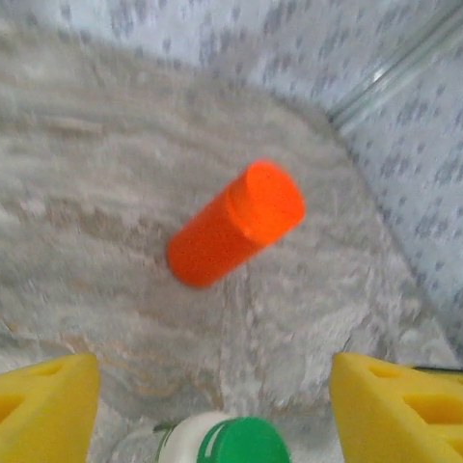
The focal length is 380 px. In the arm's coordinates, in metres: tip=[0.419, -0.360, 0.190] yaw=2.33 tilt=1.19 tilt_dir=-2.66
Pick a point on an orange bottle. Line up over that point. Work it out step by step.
Orange bottle: at (260, 204)
Spot straight below the gripper: (43, 450)
Gap right in the image ≈ 0.069 m
Gap up in the image ≈ 0.128 m
Image right, in the arm's axes = (cos(yaw), sin(yaw)) = (cos(2.33), sin(2.33)) = (-0.688, 0.725)
Image up, in the arm's axes = (-sin(yaw), cos(yaw)) = (-0.725, -0.688)
Move = gap right × image right + gap up × image up = 0.069 × (-0.688, 0.725) + 0.128 × (-0.725, -0.688) = (-0.140, -0.038) m
Target = tip + move = (0.419, -0.360) + (-0.140, -0.038) = (0.279, -0.398) m
Length of the move = √((-0.140)² + (-0.038)²) = 0.145 m
Already lined up (within 0.02 m)? 0.145 ≥ 0.02, so no
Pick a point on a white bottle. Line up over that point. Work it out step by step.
White bottle: at (207, 438)
Spot straight below the gripper: (43, 450)
Gap right in the image ≈ 0.046 m
Gap up in the image ≈ -0.001 m
Image right, in the arm's axes = (cos(yaw), sin(yaw)) = (cos(2.33), sin(2.33)) = (-0.688, 0.725)
Image up, in the arm's axes = (-sin(yaw), cos(yaw)) = (-0.725, -0.688)
Move = gap right × image right + gap up × image up = 0.046 × (-0.688, 0.725) + (-0.001) × (-0.725, -0.688) = (-0.031, 0.034) m
Target = tip + move = (0.419, -0.360) + (-0.031, 0.034) = (0.388, -0.326) m
Length of the move = √((-0.031)² + 0.034²) = 0.046 m
Already lined up (within 0.02 m)? 0.046 ≥ 0.02, so no
